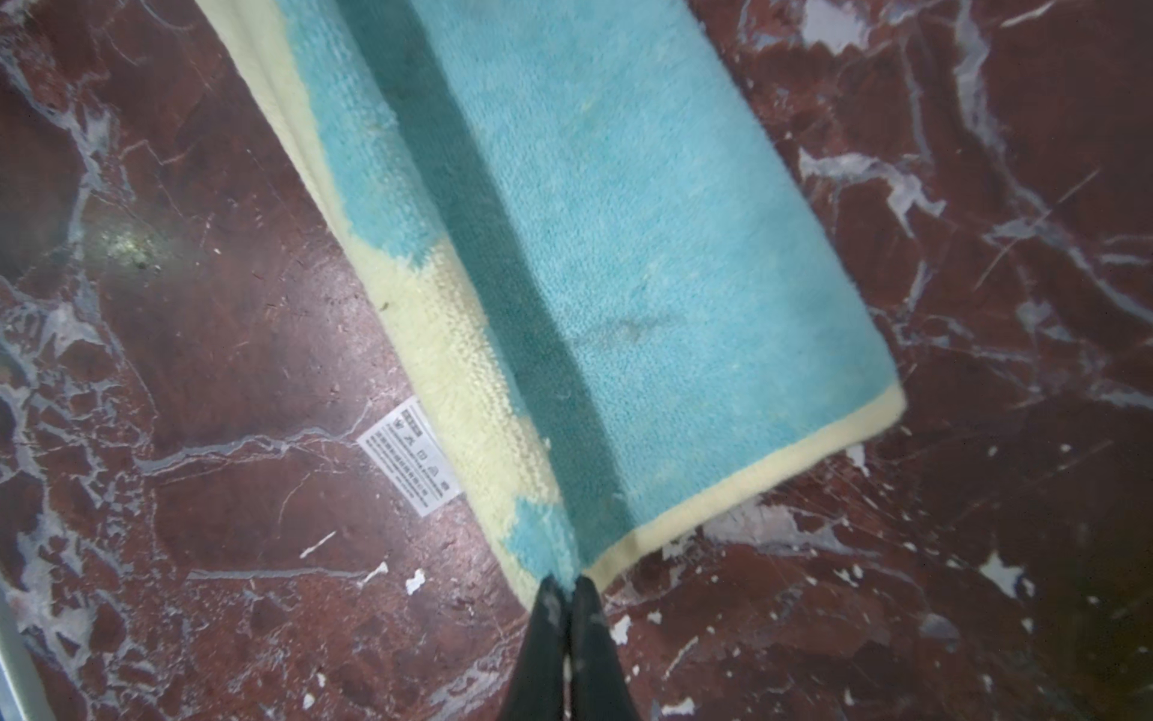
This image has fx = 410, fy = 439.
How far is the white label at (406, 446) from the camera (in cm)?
12.9
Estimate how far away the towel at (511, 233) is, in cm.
11.0
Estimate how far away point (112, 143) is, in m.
0.145
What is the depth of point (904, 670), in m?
0.120
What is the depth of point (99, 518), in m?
0.146
